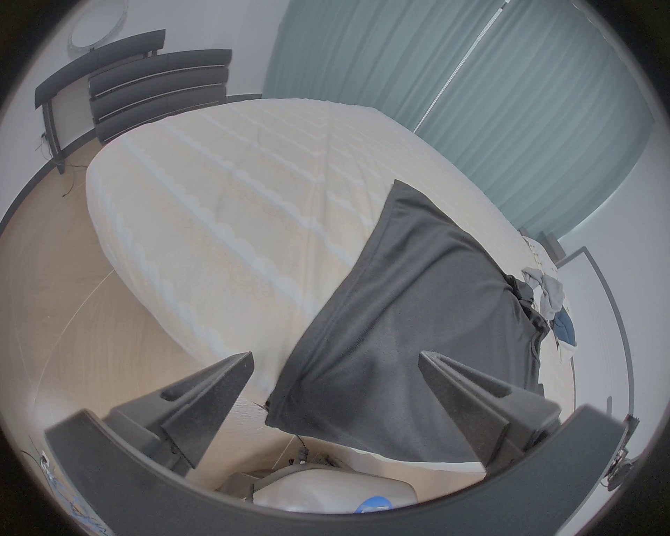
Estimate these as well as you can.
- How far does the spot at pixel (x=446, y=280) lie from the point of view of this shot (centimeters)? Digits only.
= 24.7
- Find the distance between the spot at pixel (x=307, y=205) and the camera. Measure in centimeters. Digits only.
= 21.4
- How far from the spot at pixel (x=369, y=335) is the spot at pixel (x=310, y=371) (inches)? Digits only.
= 2.5
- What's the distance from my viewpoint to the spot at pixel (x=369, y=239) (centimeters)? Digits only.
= 22.3
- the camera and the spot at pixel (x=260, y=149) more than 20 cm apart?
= Yes.
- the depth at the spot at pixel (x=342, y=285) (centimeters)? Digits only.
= 17.8
